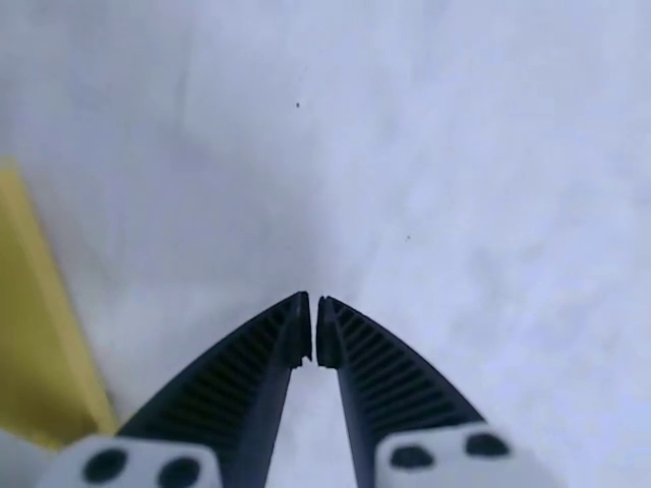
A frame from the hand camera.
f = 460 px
> Which of the spot at (369, 438) and the spot at (474, 32) is at the front, depth-wise?
A. the spot at (369, 438)
B. the spot at (474, 32)
A.
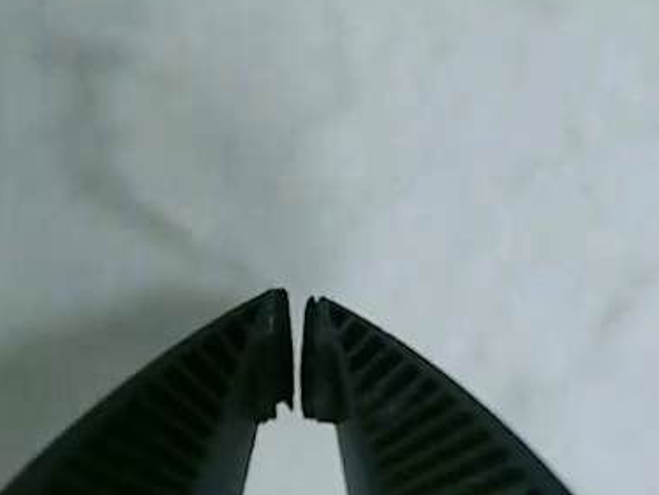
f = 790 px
> Which of the spot at (638, 97) and the spot at (87, 141) is at the front, depth-wise?
A. the spot at (87, 141)
B. the spot at (638, 97)
A.
